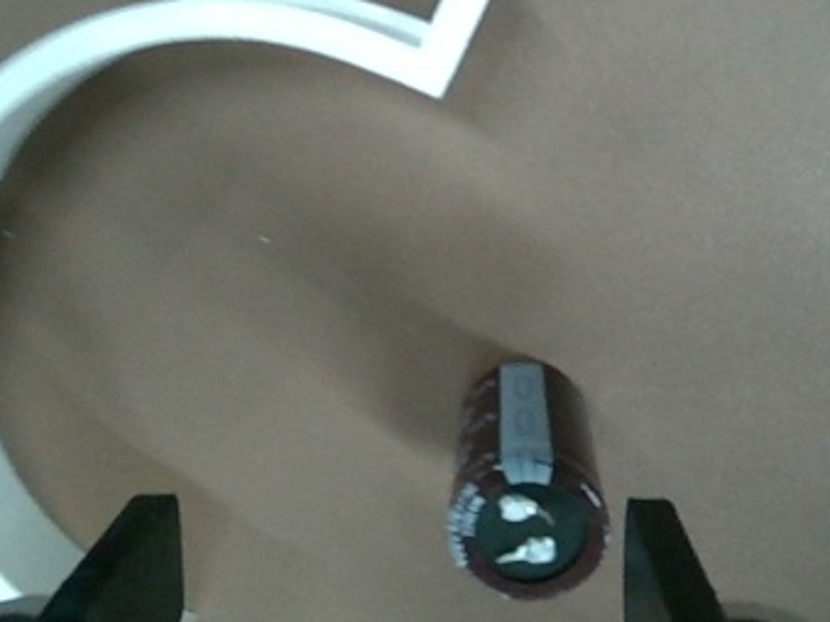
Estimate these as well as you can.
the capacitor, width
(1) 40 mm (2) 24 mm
(2)
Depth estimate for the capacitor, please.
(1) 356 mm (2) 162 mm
(2)
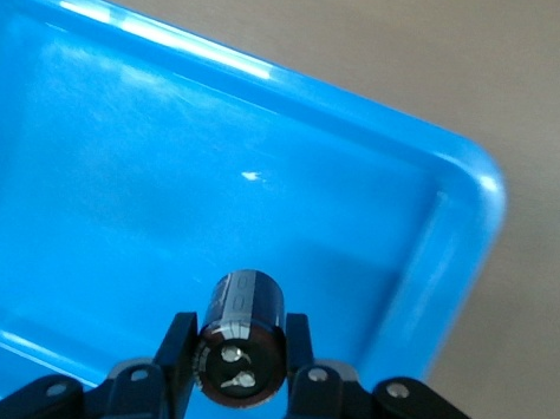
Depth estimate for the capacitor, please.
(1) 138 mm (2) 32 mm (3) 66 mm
(1)
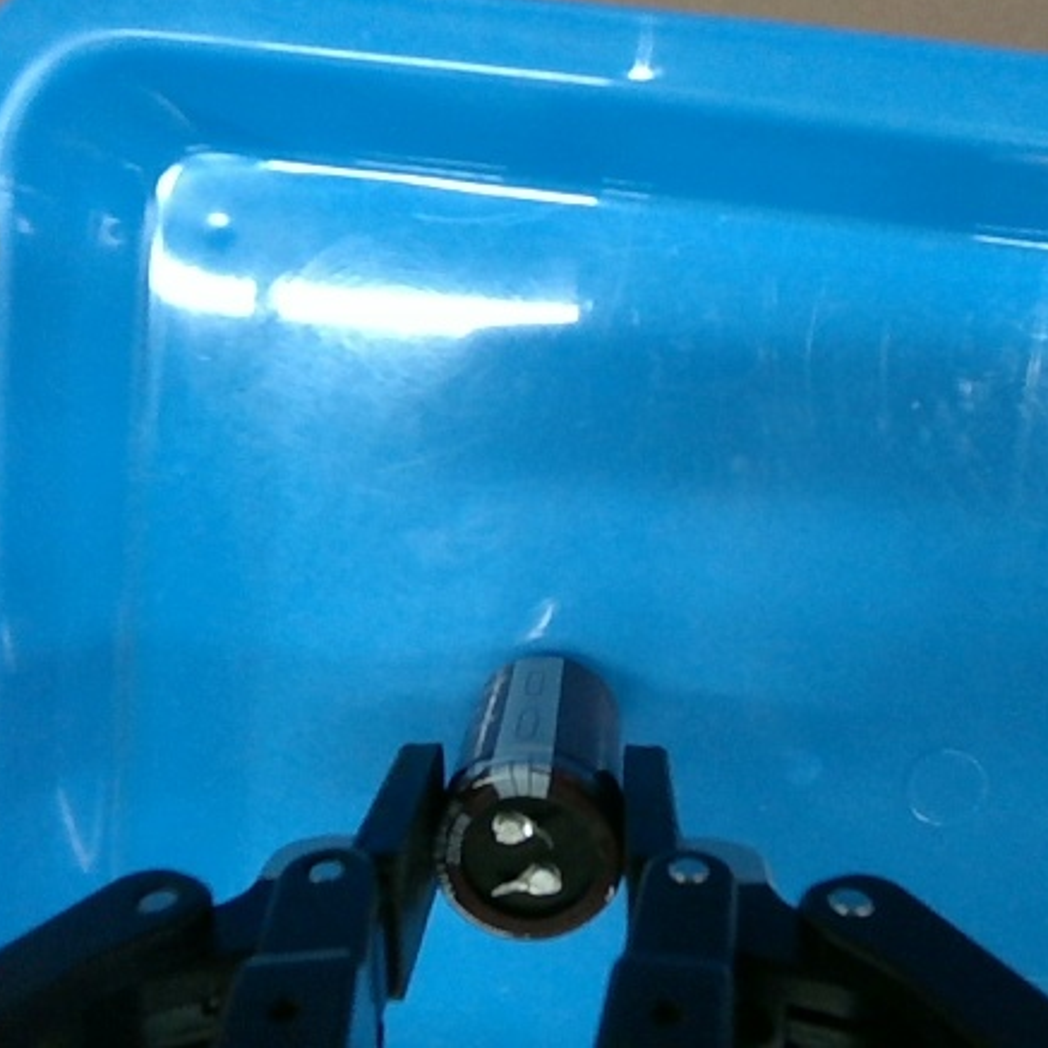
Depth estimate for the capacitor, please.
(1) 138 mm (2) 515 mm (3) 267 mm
(1)
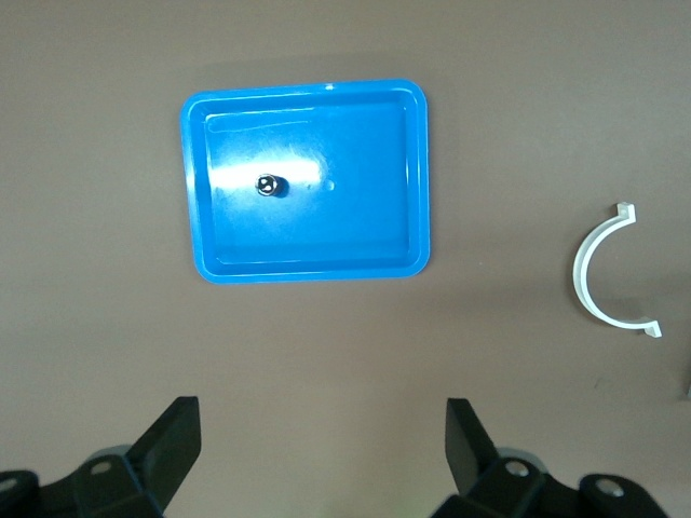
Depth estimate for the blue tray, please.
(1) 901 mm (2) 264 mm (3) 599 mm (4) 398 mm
(3)
